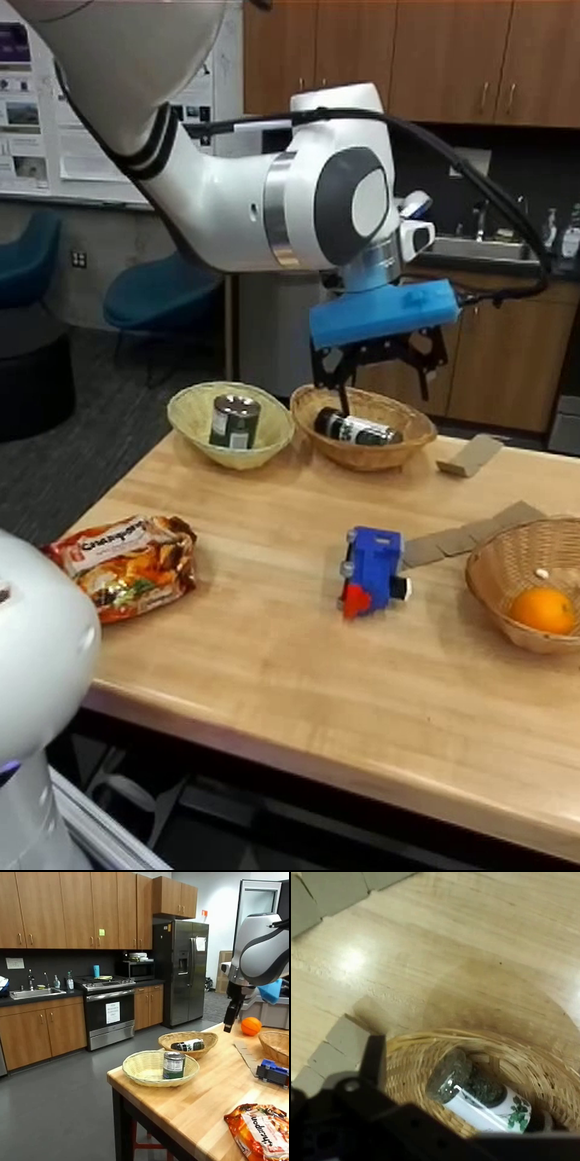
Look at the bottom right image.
[request] Between the jar located at (485, 1106) and the basket located at (409, 1069), how far is it, in cm?
[reply] 7.6 cm
[request] What distance is the jar located at (485, 1106) from the camera at, in cm?
[reply] 29.9 cm
[request] pixel (353, 899) further from lens than pixel (317, 1066)
[reply] no
